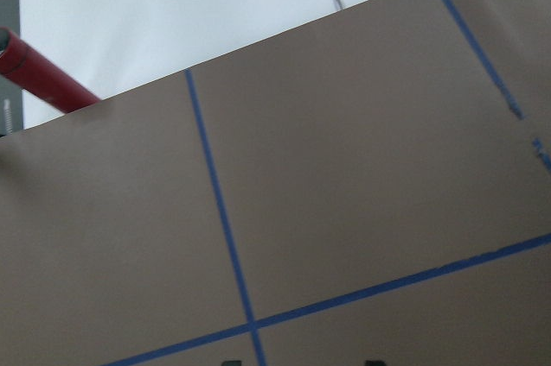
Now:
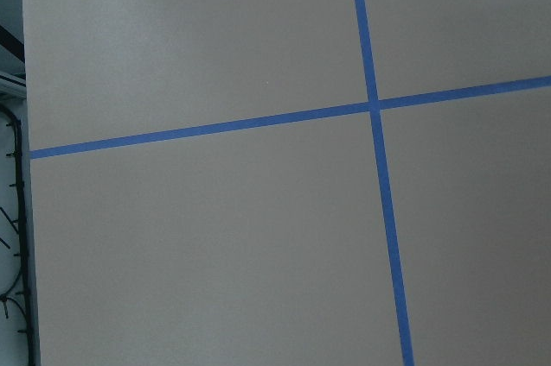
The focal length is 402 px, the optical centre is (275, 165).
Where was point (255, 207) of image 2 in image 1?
out of view
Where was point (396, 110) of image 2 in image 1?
[270, 328]
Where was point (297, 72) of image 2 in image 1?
[189, 303]
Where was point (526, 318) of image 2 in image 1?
out of view
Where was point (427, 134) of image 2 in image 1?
[297, 346]
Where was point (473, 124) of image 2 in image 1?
[332, 333]
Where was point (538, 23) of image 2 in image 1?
[366, 240]
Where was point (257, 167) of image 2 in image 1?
out of view
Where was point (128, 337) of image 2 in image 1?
out of view
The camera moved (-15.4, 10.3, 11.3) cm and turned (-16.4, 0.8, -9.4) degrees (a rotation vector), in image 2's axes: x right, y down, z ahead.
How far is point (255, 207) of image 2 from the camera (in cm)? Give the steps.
Match in image 1: out of view, so can't triangulate
Depth ≈ 41.7 cm
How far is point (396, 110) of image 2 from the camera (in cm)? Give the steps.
Match in image 1: (270, 328)
Lens distortion: small
Without the rotation = (270, 328) rotated by (16.4, -0.8, 9.4) degrees = (249, 202)
Parallax in x = 249 - 396 = -147 px
Pixels from centre = 249 - 275 = -26 px
Depth = (focal length × move right - pixels from centre × move ahead) / parallax = (402 × (-15.4) - (-26) × 11.3) / (-147) = (-6190.8 - (-293.8)) / (-147) = -5897 / (-147) = 40.1 cm
